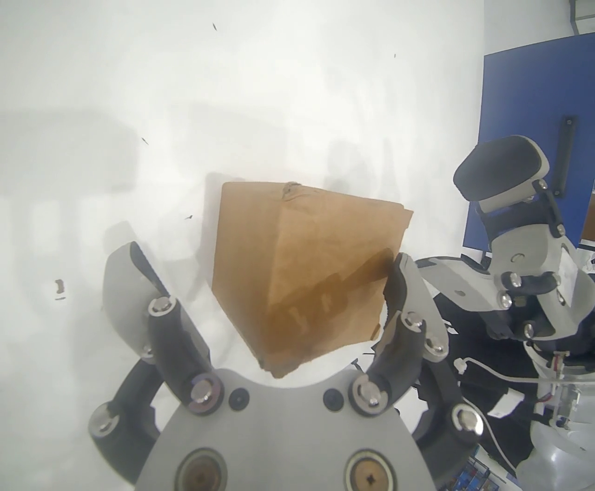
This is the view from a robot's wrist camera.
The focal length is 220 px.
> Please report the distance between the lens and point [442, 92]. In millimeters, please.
258 millimeters
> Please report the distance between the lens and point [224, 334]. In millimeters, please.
173 millimeters
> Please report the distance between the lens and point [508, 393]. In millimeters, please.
150 millimeters
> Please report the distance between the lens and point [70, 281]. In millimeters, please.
113 millimeters
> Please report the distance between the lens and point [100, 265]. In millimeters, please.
119 millimeters
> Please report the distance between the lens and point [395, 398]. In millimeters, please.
61 millimeters
